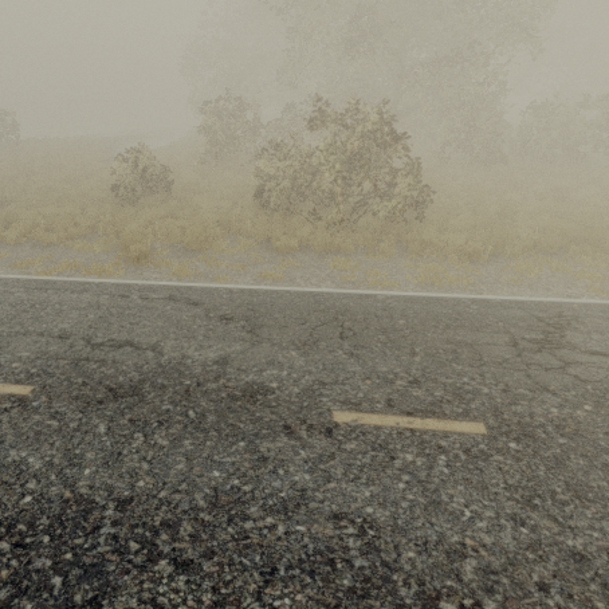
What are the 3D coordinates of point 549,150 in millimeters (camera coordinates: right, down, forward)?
(10217, -6574, 18570)

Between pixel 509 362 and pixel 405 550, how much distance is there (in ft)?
11.3

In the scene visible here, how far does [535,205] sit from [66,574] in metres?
14.8

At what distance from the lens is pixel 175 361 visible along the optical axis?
6.34 meters

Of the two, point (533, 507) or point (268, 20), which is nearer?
point (533, 507)

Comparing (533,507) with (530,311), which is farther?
(530,311)

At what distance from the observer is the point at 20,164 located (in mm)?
20063

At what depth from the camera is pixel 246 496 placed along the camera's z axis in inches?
176

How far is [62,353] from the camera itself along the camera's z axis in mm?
6429

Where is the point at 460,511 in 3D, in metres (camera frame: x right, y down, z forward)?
(1.46, 1.95, 4.47)

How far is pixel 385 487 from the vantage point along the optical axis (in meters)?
4.66

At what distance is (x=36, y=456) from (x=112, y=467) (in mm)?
918

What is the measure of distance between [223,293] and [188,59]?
31497mm

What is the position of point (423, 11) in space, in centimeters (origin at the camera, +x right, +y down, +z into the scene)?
(577, -1446, 2043)

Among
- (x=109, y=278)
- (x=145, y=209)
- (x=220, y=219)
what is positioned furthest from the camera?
(x=145, y=209)

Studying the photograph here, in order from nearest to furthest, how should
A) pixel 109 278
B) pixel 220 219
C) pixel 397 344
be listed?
pixel 397 344 → pixel 109 278 → pixel 220 219

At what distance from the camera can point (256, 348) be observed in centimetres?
671

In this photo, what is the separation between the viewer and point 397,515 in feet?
14.4

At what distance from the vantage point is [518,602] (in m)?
3.83

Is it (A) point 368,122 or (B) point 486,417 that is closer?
(B) point 486,417

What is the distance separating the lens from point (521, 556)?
13.6 feet
